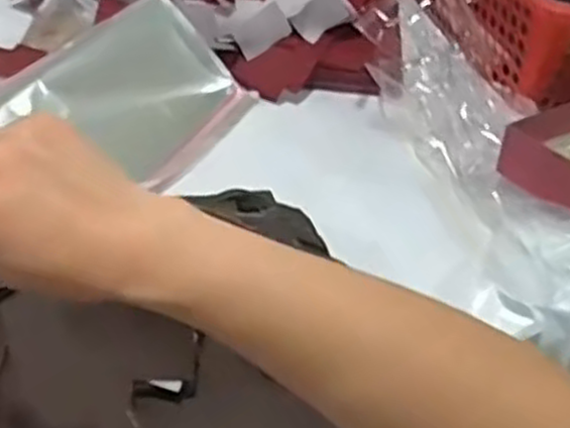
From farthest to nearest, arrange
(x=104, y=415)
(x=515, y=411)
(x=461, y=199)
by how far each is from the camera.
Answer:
(x=461, y=199), (x=104, y=415), (x=515, y=411)

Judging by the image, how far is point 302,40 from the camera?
3.353 feet

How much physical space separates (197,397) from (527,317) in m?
0.293

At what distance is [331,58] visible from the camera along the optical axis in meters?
1.022

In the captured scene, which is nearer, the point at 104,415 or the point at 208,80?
the point at 104,415

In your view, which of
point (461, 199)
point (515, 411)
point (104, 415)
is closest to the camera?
point (515, 411)

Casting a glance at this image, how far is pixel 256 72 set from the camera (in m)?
1.000

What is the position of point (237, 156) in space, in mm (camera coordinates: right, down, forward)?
(-60, -72, 1005)

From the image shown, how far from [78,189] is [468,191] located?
625 mm

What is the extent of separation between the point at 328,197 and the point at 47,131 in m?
0.628

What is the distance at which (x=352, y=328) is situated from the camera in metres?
0.364

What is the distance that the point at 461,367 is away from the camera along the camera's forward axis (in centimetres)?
35.4

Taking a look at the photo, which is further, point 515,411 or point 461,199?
point 461,199

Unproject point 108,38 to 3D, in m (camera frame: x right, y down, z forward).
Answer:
(-0.212, -0.209, 0.946)

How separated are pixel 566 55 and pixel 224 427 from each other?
0.637 metres

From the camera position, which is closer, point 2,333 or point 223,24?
point 2,333

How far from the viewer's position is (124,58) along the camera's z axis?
95.6 cm

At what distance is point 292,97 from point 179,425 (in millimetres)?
502

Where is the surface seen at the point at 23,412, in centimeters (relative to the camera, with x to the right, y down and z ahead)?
(-19.5, 14.7, 59.2)

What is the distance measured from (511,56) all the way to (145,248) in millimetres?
780

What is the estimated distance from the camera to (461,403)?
35.3 centimetres

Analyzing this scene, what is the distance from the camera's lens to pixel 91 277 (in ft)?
1.196

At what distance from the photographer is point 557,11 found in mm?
917
